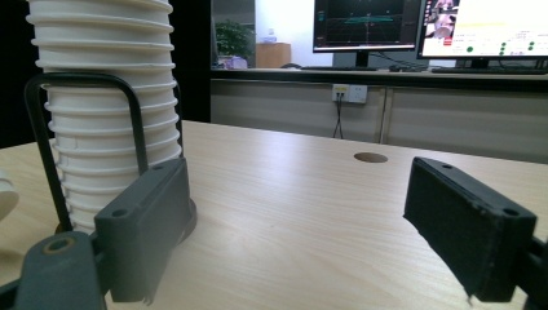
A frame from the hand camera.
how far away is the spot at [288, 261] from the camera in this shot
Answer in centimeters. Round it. Roughly 20 centimeters.
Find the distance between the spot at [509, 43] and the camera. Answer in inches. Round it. Roughly 50 inches.
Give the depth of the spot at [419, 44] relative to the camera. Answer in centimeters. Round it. Roughly 148 centimeters.
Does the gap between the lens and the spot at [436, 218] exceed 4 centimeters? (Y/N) Y.
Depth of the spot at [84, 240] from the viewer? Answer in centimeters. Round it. Roughly 6 centimeters.
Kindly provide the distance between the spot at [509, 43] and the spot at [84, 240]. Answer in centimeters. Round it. Roughly 173 centimeters.
